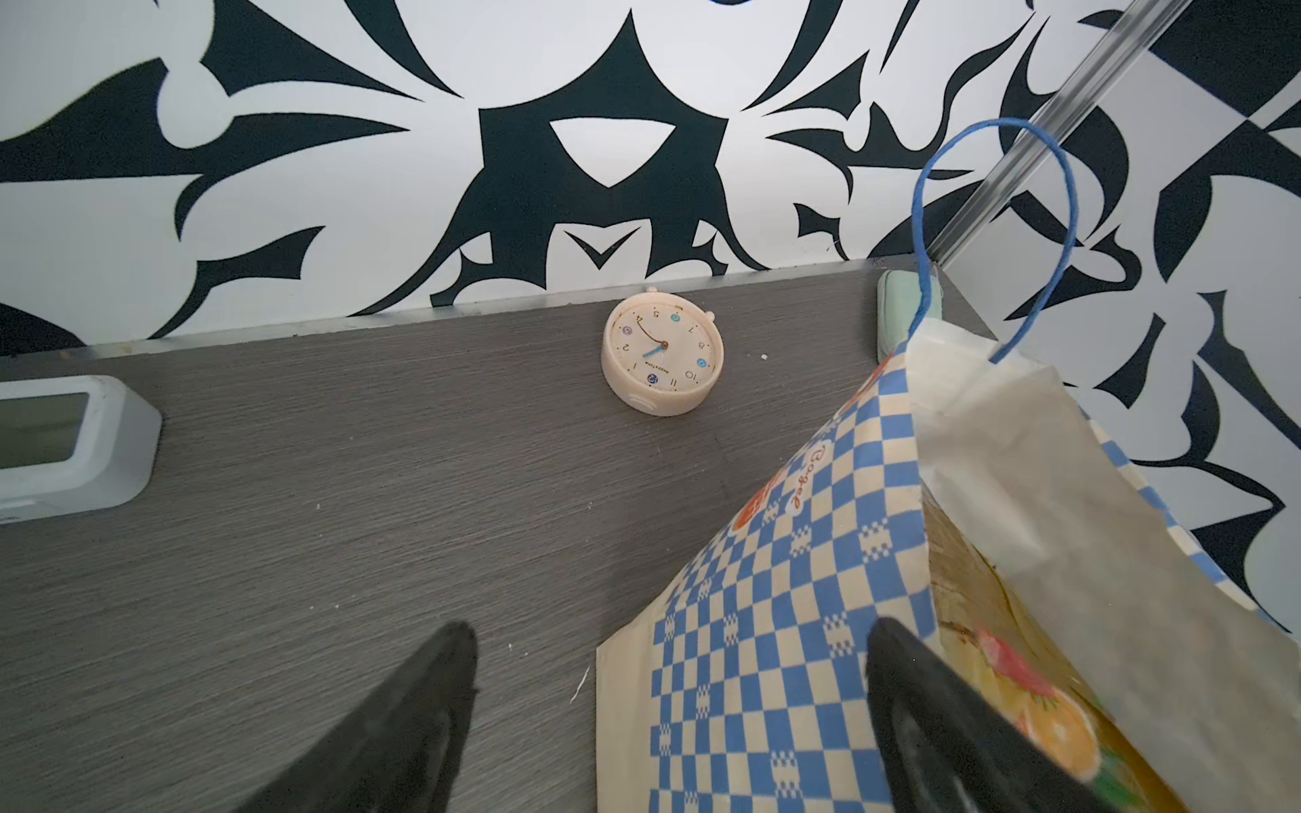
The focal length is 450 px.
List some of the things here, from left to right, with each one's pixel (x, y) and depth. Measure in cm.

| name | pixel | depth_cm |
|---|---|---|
| round beige alarm clock | [663, 354] | 46.0 |
| blue checkered paper bag | [750, 666] | 19.8 |
| light green case | [898, 292] | 60.3 |

